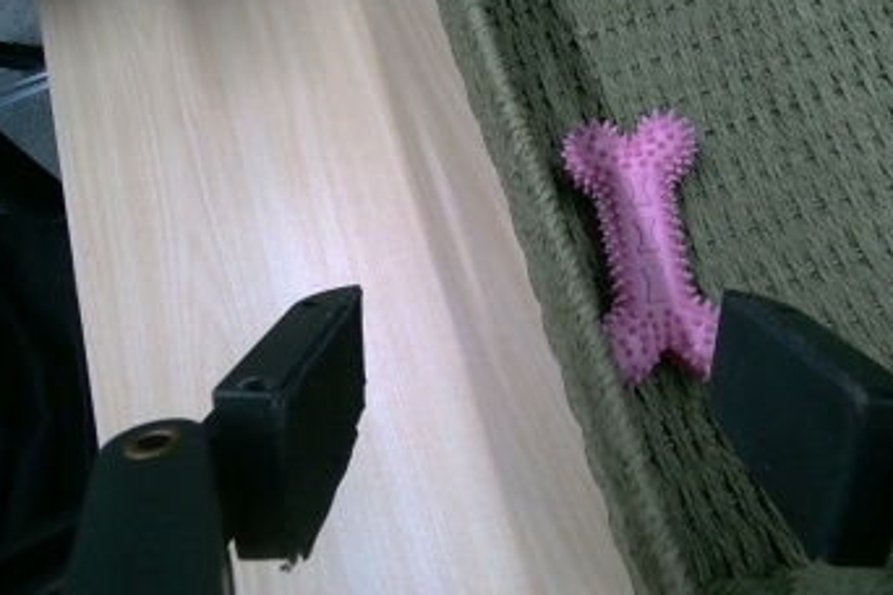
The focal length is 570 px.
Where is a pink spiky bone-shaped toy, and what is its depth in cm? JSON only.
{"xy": [627, 170], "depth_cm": 24.0}
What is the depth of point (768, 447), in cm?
8.4
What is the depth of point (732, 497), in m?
0.227
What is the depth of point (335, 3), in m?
0.327
